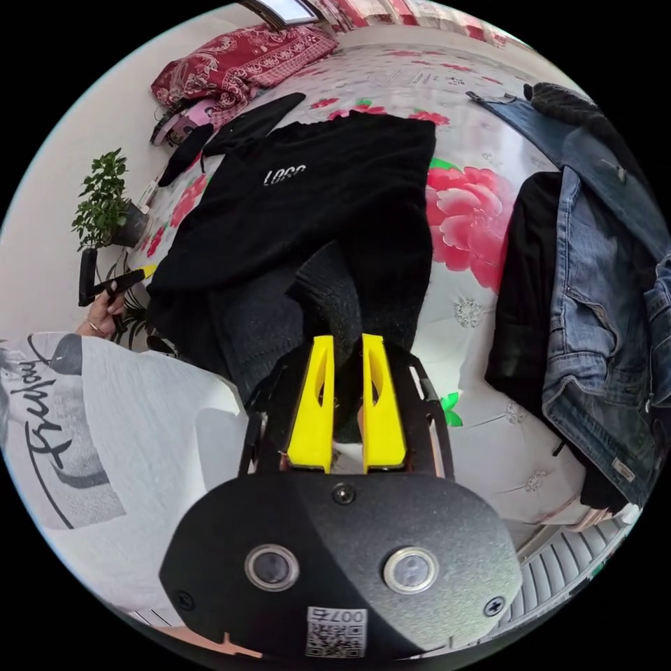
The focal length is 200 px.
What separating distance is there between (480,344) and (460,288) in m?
0.06

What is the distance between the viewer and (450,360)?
0.18 m

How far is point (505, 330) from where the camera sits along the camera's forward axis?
0.477ft

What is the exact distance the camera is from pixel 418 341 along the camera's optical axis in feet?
0.64

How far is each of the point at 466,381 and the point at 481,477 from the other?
0.12 meters

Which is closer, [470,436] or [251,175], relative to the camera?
[470,436]

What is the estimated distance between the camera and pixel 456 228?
18.3cm

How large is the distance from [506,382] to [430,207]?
217 mm

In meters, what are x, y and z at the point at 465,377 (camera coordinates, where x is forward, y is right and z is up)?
(0.174, 0.132, -0.034)

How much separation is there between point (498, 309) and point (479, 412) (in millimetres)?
107

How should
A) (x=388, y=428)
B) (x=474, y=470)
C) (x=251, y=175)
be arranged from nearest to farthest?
1. (x=388, y=428)
2. (x=474, y=470)
3. (x=251, y=175)

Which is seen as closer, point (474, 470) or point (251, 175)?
point (474, 470)

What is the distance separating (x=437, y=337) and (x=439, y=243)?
10.8 cm

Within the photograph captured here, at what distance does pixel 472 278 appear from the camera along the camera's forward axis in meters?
0.18

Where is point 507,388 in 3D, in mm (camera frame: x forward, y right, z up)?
(147, 169, -44)

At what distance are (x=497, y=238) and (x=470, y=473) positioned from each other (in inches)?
10.69

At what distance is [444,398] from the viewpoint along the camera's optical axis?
17.7 cm

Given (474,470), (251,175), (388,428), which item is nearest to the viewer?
(388,428)

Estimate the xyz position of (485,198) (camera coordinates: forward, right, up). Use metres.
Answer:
(0.168, 0.194, 0.189)

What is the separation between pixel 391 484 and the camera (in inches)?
1.79

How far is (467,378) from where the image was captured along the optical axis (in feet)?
0.57

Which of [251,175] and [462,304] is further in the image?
[251,175]

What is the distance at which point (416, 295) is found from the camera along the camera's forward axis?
0.19m
